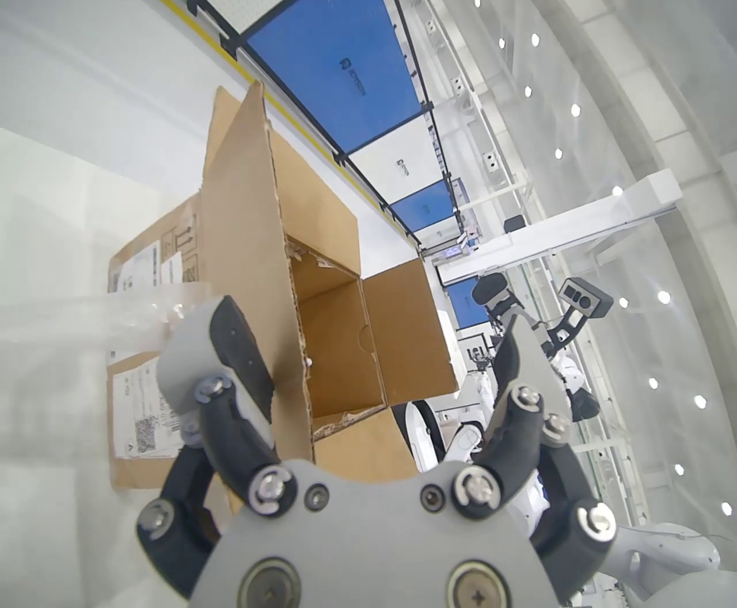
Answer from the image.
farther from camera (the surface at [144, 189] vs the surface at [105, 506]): The surface at [144, 189]
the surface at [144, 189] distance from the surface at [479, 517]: 19 inches
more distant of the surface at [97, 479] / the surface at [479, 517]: The surface at [97, 479]
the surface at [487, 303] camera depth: 17 inches
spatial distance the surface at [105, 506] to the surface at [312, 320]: 14 inches
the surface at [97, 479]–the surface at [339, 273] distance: 14 inches
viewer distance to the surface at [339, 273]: 18 inches
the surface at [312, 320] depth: 20 inches
